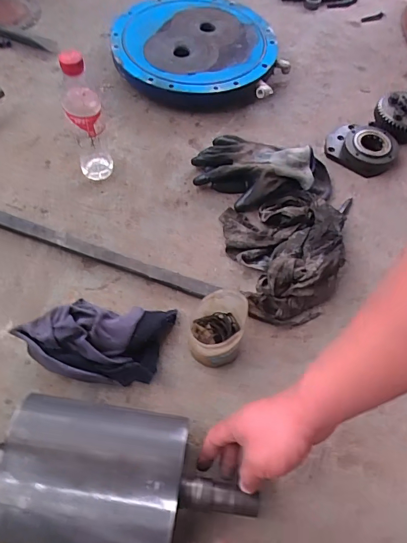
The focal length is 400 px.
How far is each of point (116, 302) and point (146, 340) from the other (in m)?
0.100

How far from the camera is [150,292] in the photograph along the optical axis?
2.075 ft

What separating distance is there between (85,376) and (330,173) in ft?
1.891

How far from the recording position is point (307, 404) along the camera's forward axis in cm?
37.1

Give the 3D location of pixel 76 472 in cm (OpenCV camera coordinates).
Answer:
(-13.8, 21.8, 43.6)

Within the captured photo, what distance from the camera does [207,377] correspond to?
56.7 centimetres

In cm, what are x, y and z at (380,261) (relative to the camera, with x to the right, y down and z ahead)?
(30.0, -1.7, 67.9)

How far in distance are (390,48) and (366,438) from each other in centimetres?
95.4

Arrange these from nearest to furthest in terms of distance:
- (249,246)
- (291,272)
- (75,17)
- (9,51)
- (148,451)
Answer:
(148,451) < (291,272) < (249,246) < (9,51) < (75,17)

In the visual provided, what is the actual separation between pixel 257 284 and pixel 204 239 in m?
0.129

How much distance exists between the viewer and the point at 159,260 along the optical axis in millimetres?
658

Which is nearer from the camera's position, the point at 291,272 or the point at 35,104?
the point at 291,272

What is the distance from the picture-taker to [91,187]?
0.743 metres

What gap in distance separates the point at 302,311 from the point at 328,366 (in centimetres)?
26.1

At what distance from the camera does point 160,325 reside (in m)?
0.568

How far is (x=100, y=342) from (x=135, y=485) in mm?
183

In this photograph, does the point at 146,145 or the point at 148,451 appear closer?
the point at 148,451

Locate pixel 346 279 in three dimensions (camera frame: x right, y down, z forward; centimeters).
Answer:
(23.5, 1.3, 65.9)

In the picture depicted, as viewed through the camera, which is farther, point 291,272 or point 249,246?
point 249,246

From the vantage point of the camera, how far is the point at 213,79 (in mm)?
836

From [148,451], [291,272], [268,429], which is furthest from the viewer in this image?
[291,272]

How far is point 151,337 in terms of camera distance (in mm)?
561

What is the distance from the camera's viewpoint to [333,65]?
970mm
